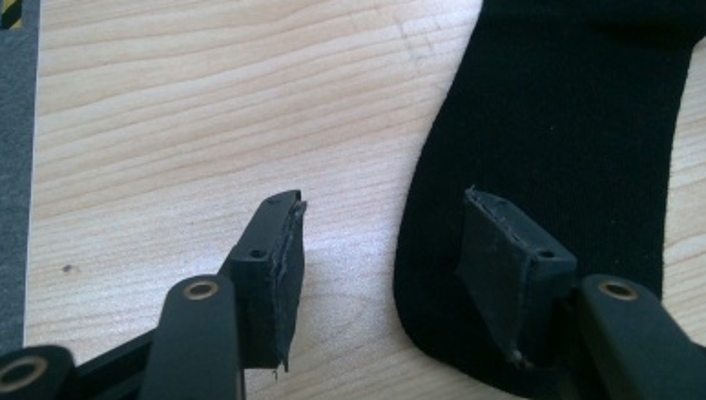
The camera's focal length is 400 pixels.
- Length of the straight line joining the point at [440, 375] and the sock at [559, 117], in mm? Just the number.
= 104
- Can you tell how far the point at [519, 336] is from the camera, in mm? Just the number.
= 73
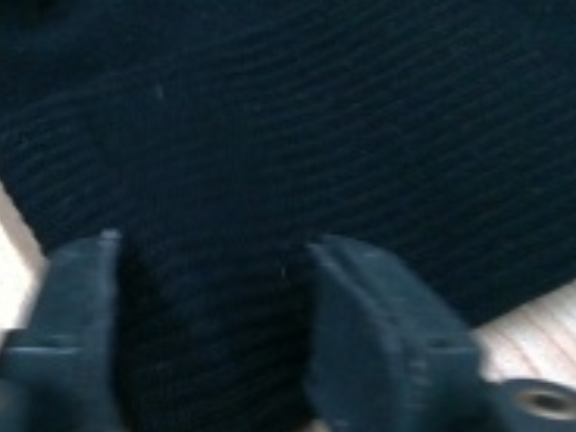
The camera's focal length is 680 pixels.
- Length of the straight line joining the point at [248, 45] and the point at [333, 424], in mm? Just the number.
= 74
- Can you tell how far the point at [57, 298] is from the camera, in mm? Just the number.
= 75
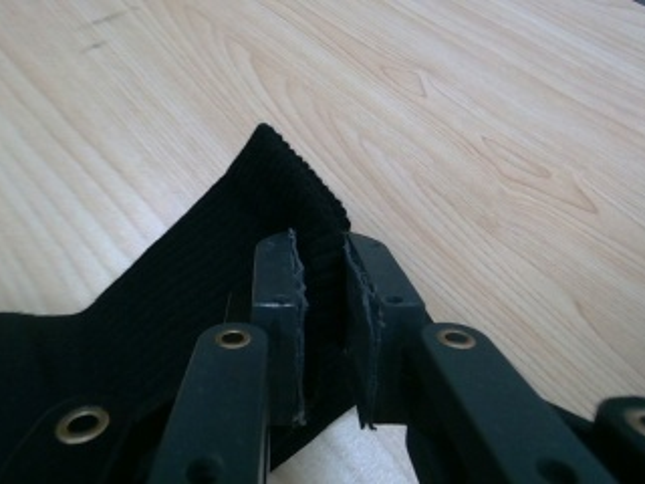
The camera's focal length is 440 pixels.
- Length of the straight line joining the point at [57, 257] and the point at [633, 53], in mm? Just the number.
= 336
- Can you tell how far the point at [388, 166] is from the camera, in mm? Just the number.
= 211
